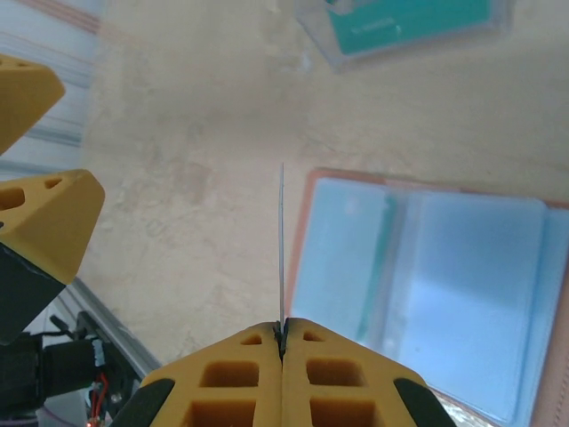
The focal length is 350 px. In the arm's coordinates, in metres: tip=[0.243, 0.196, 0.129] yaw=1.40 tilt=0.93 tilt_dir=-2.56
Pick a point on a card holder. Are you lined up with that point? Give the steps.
Card holder: at (512, 311)
Going straight down, the gripper lands at: (437, 304)
Gap right in the picture ≈ 0.032 m
Gap up in the picture ≈ -0.001 m
Picture right, in the arm's axes = (cos(yaw), sin(yaw)) = (cos(1.40), sin(1.40)) = (0.170, 0.985)
Picture up, in the arm's axes = (-sin(yaw), cos(yaw)) = (-0.985, 0.170)
Move = gap right × picture right + gap up × picture up = 0.032 × (0.170, 0.985) + (-0.001) × (-0.985, 0.170) = (0.006, 0.031) m
Target = tip + move = (0.243, 0.196) + (0.006, 0.031) = (0.249, 0.227) m
Length of the move = √(0.006² + 0.031²) = 0.032 m
Lined up (within 0.02 m)? 0.032 ≥ 0.02, so no
